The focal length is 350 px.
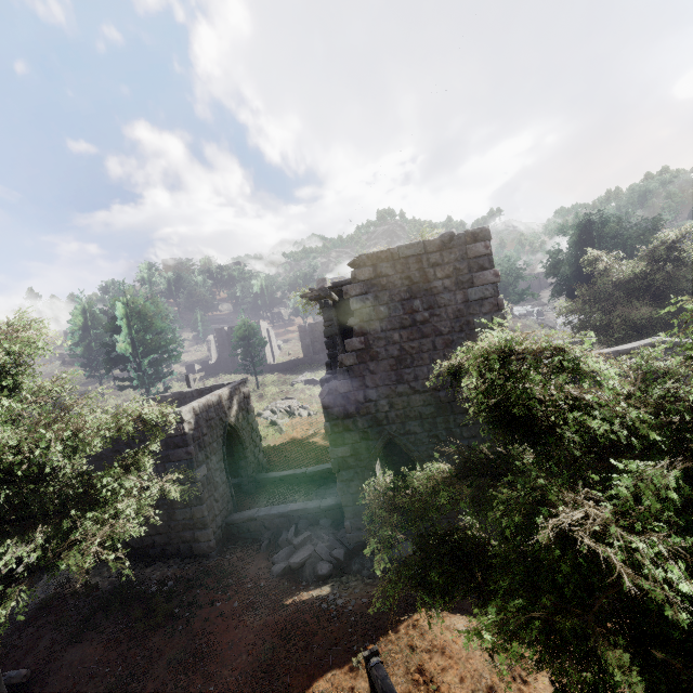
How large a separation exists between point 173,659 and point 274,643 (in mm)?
2374

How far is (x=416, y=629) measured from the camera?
8.08m

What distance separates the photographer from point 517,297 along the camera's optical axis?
38750 millimetres

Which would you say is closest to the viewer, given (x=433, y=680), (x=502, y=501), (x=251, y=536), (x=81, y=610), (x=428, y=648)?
(x=502, y=501)

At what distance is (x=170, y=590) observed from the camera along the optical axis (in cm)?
1044

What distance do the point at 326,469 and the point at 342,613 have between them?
694 cm

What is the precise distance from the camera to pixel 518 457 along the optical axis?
221 inches

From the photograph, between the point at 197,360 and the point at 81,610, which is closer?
the point at 81,610

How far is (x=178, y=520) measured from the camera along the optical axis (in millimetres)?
11961

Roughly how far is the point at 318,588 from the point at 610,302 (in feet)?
65.7

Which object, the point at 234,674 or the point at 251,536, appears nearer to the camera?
the point at 234,674

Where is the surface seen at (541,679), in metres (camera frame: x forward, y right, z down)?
(6.97, 3.93, 6.70)

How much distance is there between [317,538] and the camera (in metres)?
11.9

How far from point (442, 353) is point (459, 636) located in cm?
692

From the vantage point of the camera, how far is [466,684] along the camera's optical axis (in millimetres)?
6852

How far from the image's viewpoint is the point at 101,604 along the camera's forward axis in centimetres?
991

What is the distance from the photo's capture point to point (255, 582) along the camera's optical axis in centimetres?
1058

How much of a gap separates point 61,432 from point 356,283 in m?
7.88

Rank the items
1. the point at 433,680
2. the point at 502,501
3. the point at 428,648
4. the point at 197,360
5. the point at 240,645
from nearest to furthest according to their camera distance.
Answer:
1. the point at 502,501
2. the point at 433,680
3. the point at 428,648
4. the point at 240,645
5. the point at 197,360

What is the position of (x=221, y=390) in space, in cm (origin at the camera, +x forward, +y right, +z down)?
(1479, -534, 187)

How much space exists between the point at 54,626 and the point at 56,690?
213cm

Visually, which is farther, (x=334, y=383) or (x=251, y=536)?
(x=251, y=536)

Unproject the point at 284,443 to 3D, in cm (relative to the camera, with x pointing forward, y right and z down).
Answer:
(2144, -385, 600)
